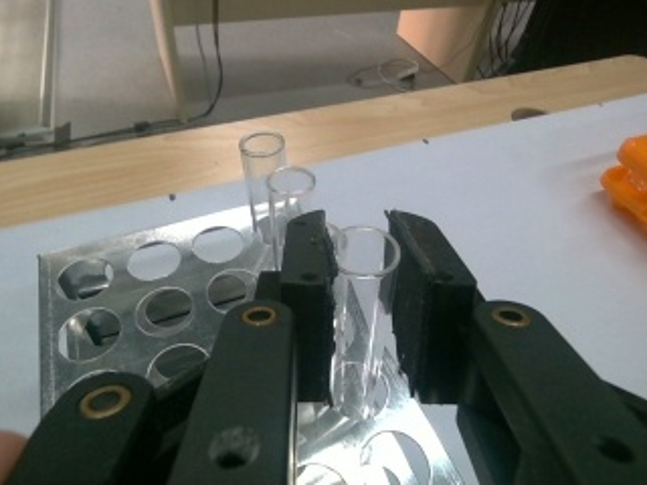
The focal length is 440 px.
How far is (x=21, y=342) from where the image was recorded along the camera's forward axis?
0.21 metres

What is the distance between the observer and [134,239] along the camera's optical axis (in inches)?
6.40

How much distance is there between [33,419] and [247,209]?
0.13 meters

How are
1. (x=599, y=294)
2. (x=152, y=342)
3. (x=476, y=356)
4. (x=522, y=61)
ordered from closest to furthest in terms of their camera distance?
(x=476, y=356) → (x=152, y=342) → (x=599, y=294) → (x=522, y=61)

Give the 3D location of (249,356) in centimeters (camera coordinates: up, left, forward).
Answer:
(-1.7, 1.1, 6.4)

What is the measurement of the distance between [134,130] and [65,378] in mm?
1542

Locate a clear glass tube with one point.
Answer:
(360, 312)

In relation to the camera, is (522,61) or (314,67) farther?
(314,67)

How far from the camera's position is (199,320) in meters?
0.14

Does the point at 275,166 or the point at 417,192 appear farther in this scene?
the point at 417,192

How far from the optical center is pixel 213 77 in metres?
1.75

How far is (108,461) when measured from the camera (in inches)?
1.96

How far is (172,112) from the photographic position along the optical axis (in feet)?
5.19

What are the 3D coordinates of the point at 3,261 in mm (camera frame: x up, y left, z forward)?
(-11, 180, 241)

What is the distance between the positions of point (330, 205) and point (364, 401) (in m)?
0.20

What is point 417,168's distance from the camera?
0.33 m

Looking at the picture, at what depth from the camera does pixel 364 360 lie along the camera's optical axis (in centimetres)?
10.1

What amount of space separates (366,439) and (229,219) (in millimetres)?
101
